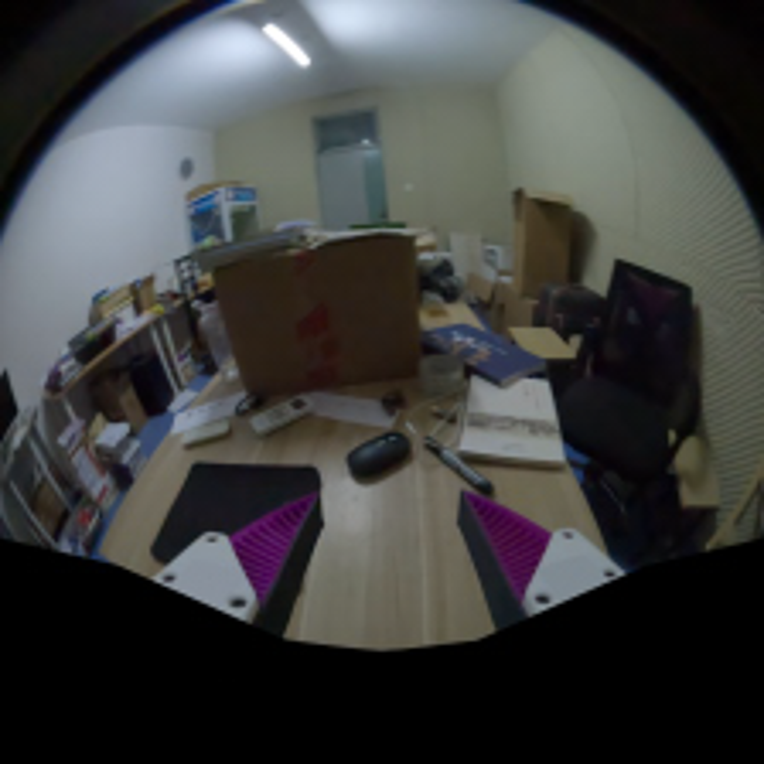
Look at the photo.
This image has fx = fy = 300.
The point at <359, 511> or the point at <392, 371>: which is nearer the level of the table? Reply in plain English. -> It's the point at <359, 511>.
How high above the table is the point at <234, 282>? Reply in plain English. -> It's 0.270 m up.
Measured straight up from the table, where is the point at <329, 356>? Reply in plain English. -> Its height is 0.078 m.
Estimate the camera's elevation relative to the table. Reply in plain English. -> It's 0.341 m up.
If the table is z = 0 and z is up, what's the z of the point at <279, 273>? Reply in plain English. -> It's 0.268 m up.
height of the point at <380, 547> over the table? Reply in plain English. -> It's 0.000 m up.
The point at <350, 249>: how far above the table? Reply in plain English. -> Its height is 0.291 m.
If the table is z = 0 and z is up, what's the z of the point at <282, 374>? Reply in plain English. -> Its height is 0.051 m.
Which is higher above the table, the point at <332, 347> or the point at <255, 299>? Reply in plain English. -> The point at <255, 299> is higher.
